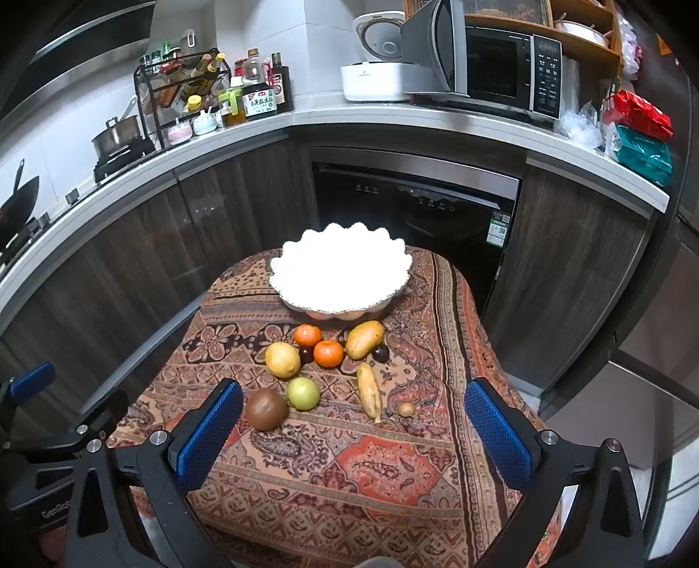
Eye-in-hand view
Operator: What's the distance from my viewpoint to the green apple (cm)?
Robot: about 35.9 centimetres
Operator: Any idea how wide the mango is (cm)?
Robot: about 4.8 centimetres
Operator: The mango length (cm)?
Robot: about 7.6 centimetres
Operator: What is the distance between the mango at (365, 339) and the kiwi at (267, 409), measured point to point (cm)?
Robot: about 19.0 centimetres
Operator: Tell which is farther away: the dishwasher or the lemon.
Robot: the dishwasher
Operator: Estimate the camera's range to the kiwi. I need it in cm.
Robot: about 33.5 centimetres
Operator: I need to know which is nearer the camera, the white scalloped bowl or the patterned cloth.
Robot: the patterned cloth
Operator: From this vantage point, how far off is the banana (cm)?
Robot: about 36.9 centimetres
